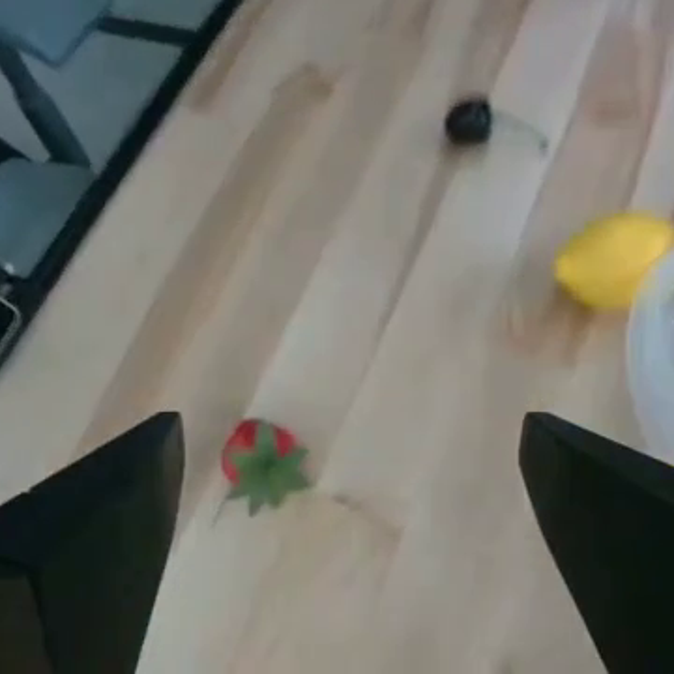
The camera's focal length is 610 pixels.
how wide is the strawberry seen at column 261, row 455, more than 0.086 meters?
no
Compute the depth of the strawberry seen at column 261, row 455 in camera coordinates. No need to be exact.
0.27 meters
